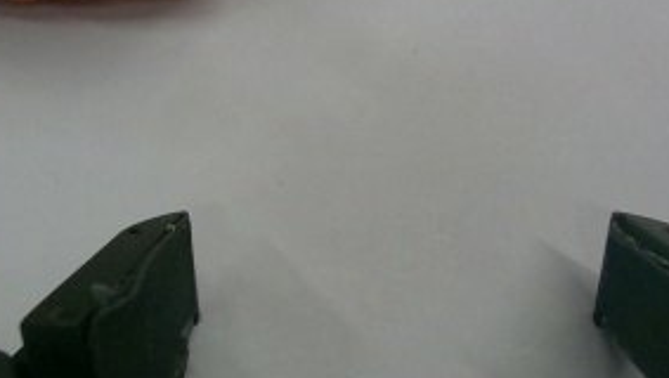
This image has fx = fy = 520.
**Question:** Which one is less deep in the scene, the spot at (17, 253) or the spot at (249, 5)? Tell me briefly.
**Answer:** The closer one is the spot at (17, 253).

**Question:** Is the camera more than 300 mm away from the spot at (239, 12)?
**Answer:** nope

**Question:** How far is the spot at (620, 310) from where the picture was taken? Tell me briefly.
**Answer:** 78 mm.

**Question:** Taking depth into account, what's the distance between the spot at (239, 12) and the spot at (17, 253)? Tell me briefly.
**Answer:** Approximately 84 mm.

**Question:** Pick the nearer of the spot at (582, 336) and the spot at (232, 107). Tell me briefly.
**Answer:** It looks like the spot at (582, 336) is nearer.

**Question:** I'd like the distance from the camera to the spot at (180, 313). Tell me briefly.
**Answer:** 83 mm or so.

